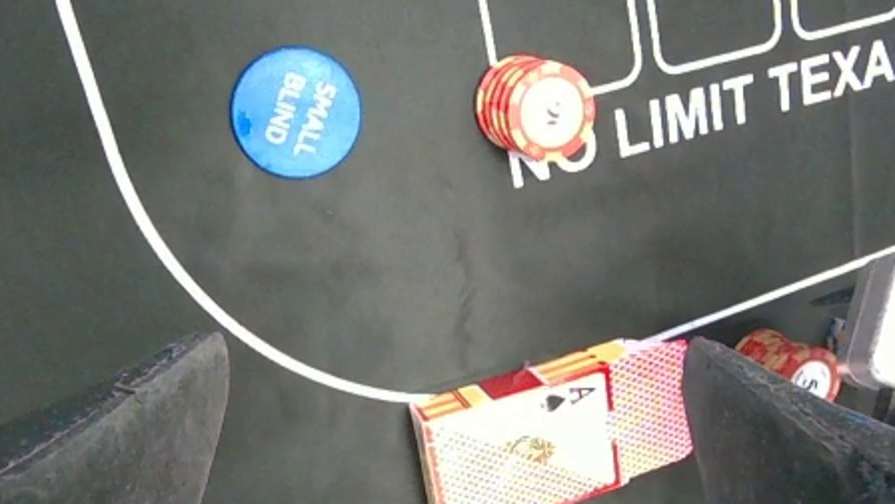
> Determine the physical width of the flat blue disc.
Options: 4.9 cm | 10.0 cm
4.9 cm
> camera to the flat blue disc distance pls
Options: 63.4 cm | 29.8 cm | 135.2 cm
29.8 cm
